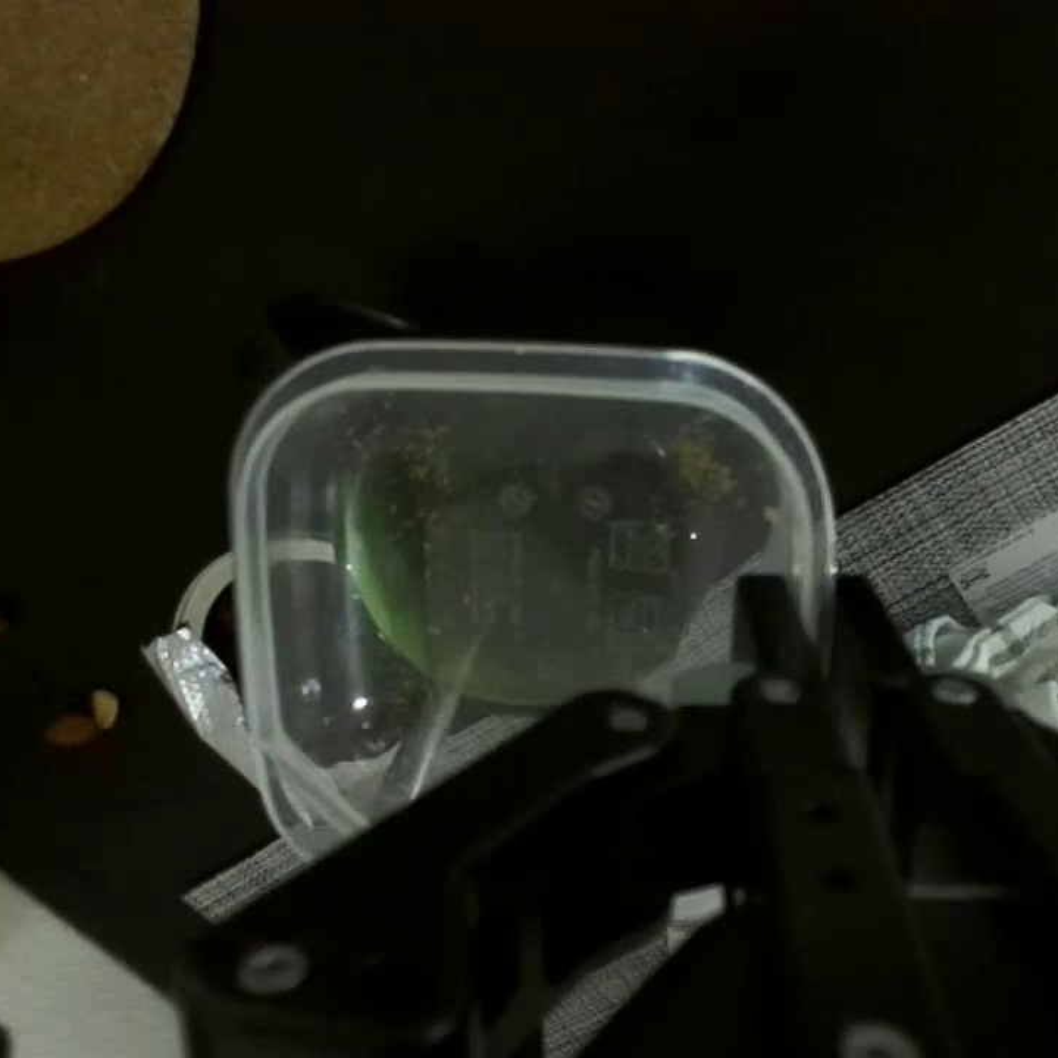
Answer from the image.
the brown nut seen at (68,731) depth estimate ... 16.4 inches
